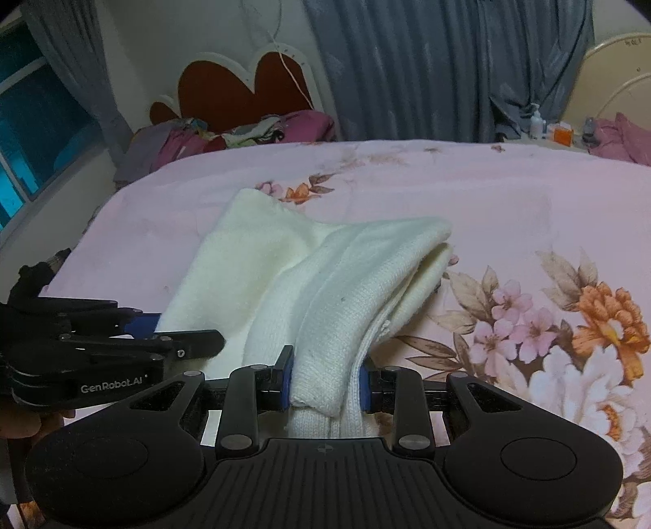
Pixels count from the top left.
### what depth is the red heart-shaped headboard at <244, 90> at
Somewhere near 57.1 inches.

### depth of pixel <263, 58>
50.7 inches from the camera.

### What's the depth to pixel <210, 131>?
Roughly 66.2 inches from the viewpoint.

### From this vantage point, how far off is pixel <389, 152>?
Close to 16.4 inches.

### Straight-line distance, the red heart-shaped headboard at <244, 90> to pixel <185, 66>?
Around 20.2 inches.

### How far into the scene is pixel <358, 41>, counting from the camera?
Its depth is about 42.0 inches.

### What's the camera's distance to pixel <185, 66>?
Maybe 55.7 inches.

